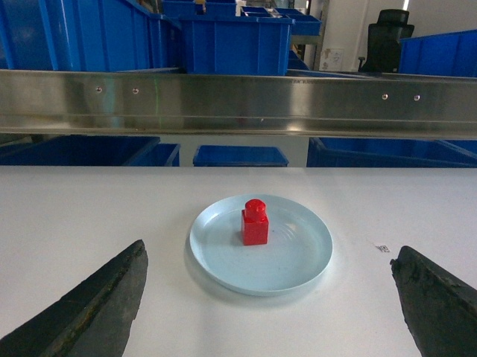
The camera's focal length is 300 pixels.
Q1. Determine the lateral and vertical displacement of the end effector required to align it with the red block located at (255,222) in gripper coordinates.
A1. 0.001 m right, 0.158 m down.

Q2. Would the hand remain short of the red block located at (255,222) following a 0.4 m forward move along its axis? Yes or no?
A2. No.

